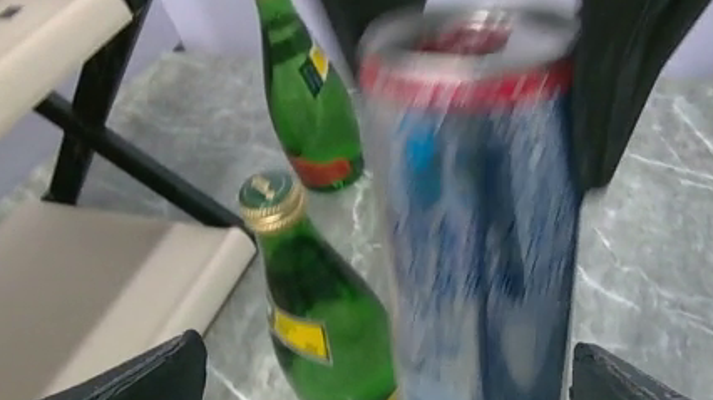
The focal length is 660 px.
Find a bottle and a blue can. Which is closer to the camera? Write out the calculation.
Bottle: pixel (310, 107), depth ≈ 51.1 cm
Blue can: pixel (464, 86), depth ≈ 12.5 cm
Depths: 12.5 < 51.1
Closer to the camera: blue can
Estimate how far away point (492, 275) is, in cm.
14.9
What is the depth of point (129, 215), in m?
0.56
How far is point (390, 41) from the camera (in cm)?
14.1
